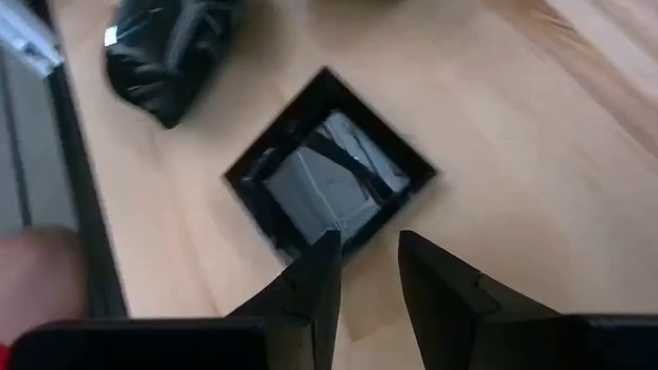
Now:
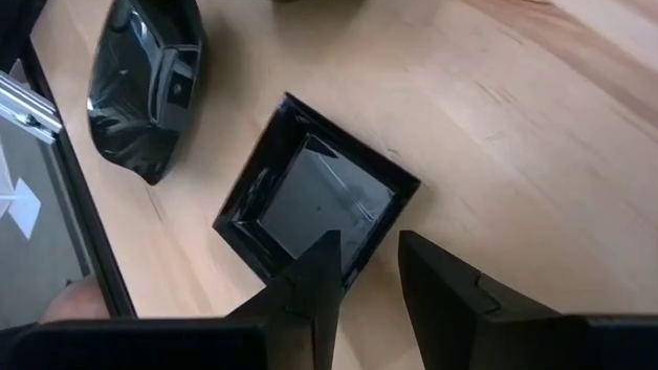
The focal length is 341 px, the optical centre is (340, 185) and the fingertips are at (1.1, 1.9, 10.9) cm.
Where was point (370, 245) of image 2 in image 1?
[375, 225]
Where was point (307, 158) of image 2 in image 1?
[327, 132]
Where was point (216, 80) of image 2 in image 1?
[243, 43]
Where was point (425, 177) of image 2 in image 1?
[440, 167]
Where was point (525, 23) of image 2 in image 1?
[549, 43]
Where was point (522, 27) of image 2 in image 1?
[545, 46]
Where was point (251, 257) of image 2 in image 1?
[256, 212]
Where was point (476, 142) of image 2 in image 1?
[489, 140]
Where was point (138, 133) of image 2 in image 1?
[159, 77]
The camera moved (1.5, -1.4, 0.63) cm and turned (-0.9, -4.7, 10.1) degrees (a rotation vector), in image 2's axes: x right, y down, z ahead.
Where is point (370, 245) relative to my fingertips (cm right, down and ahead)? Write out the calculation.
Same point in image 1: (375, 225)
Lens distortion: small
With the camera's turn undone = (375, 225) rotated by (0.9, 4.7, -10.1) degrees = (409, 211)
Parallax in x = 409 - 370 = 39 px
Pixels from centre = 409 - 340 = 69 px
Depth = (focal length * move right - pixels from centre * move ahead) / parallax = (341 * 1.5 - 69 * 0.63) / 39 = (511.5 - 43.47) / 39 = 468.03 / 39 = 12.0 cm
Right of the camera = (x - centre x) * depth / focal length = (370 - 340) * 12.0 / 341 = 1.1 cm
Down from the camera = (y - centre y) * depth / focal length = (245 - 185) * 12.0 / 341 = 2.1 cm
Offset = (right, down, depth) - fingertips = (1.1, 2.1, 12.0) - (1.1, 1.9, 10.9) = (0.0, 0.2, 1.1) cm
Between the fingers? maybe
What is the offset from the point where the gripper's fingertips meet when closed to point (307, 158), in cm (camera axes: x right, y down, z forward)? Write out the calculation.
Same point in image 1: (327, 132)
Lens distortion: small
With the camera's turn undone = (327, 132) rotated by (0.9, 4.7, -10.1) degrees = (345, 127)
Parallax in x = 345 - 307 = 38 px
Pixels from centre = 345 - 340 = 5 px
Depth = (focal length * move right - pixels from centre * move ahead) / parallax = (341 * 1.5 - 5 * 0.63) / 38 = (511.5 - 3.15) / 38 = 508.35 / 38 = 13.4 cm
Right of the camera = (x - centre x) * depth / focal length = (307 - 340) * 13.4 / 341 = -1.3 cm
Down from the camera = (y - centre y) * depth / focal length = (158 - 185) * 13.4 / 341 = -1.1 cm
Offset = (right, down, depth) - fingertips = (-1.3, -1.1, 13.4) - (1.1, 1.9, 10.9) = (-2.4, -3.0, 2.5) cm
Between the fingers? no
